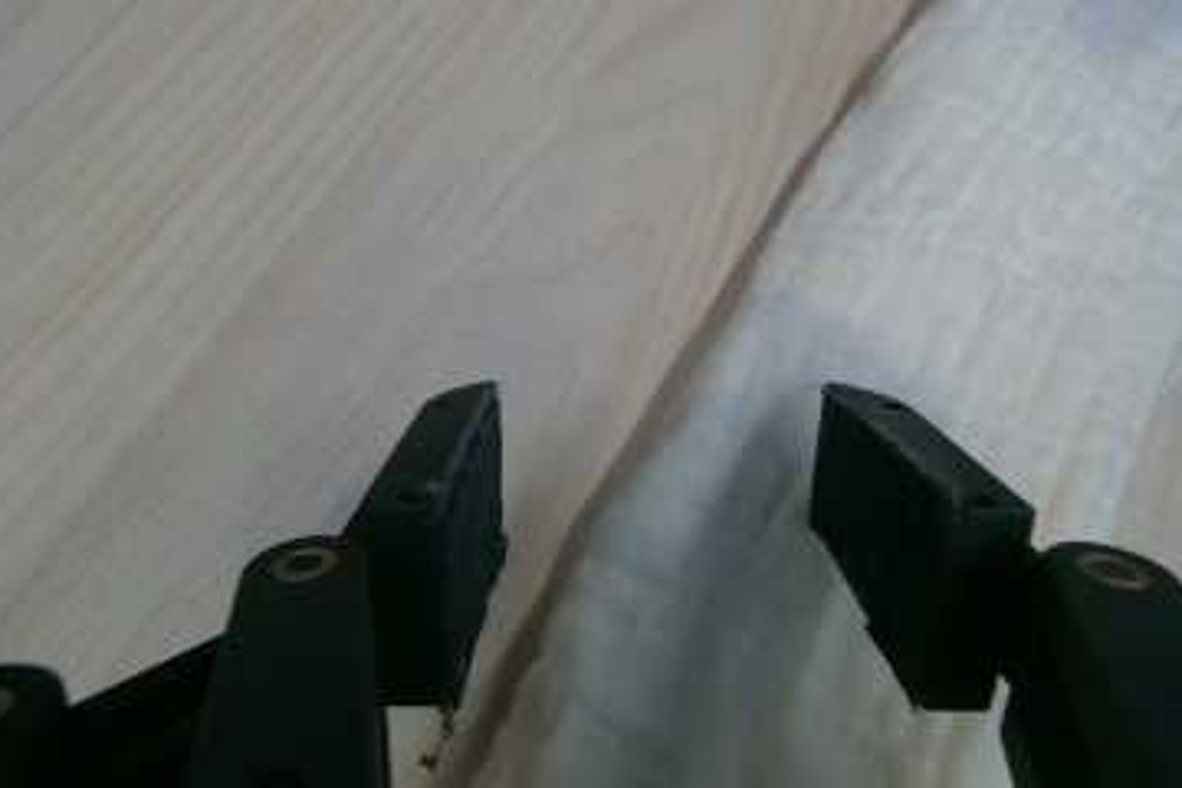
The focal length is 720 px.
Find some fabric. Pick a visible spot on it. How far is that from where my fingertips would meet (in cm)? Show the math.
Where the fingertips would meet: pixel (658, 441), depth ≈ 11.4 cm
Fabric: pixel (986, 277), depth ≈ 14.0 cm
Forward = object depth - fingertip depth = 14.0 - 11.4 = 2.6 cm
Right of the fingertips ≈ 6.7 cm
Down from the fingertips ≈ -3.1 cm
Total distance = sqrt(forward^2 + right^2 + down^2) = sqrt(2.6^2 + 6.7^2 + (-3.1)^2) = 7.8 cm
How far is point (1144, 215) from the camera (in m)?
0.15
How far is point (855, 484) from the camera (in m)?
0.09
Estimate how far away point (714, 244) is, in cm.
14.0
